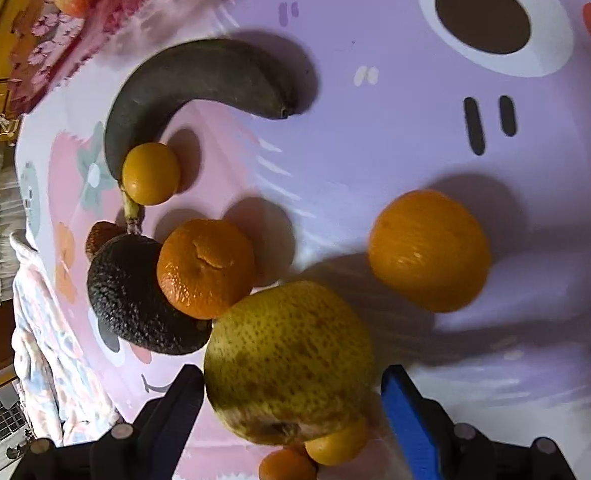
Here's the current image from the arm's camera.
Operator: Compute the depth of the blackened banana at (201, 78) in camera coordinates.
Robot: about 11.9 cm
Operator: ok so the speckled yellow pear at (291, 359) and the purple mat at (392, 118), which one is further away from the camera in this shot
Robot: the purple mat
Operator: Distance, the purple mat at (392, 118) to the speckled yellow pear at (291, 359)?
Robot: about 9.7 cm
Operator: If you measured from the camera, would pixel (511, 339) or pixel (163, 61) be closer?
Robot: pixel (511, 339)
Operator: Please report the distance between the lens and pixel (381, 344).
Robot: about 13.0 cm
Operator: What's the distance to pixel (460, 295) from the camera position?
Robot: about 8.0 cm
Operator: Between pixel (146, 332) and pixel (364, 32), which is further from where the shot was taken?
Robot: pixel (146, 332)
Operator: Tell me the distance from the viewpoint to pixel (305, 66).
Robot: about 12.2 cm
